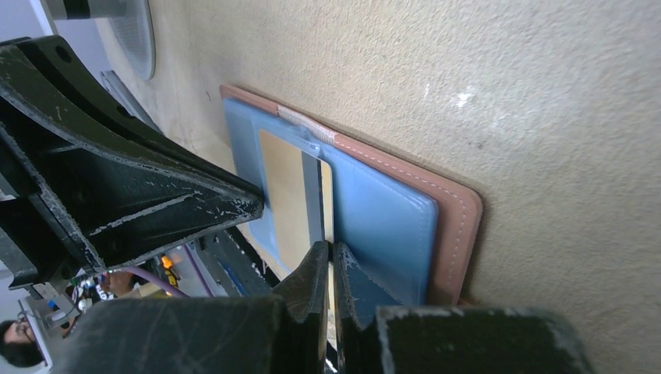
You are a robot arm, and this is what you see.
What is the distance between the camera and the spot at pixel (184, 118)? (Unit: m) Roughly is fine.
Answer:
About 0.30m.
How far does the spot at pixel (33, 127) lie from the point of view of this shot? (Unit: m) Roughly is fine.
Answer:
About 0.13m.
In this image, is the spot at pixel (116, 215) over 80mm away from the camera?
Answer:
Yes.
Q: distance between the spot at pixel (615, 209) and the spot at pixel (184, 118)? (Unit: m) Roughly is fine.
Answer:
About 0.31m.
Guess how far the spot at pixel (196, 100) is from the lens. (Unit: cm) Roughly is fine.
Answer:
About 25cm.
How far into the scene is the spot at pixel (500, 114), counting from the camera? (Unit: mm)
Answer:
About 80mm.
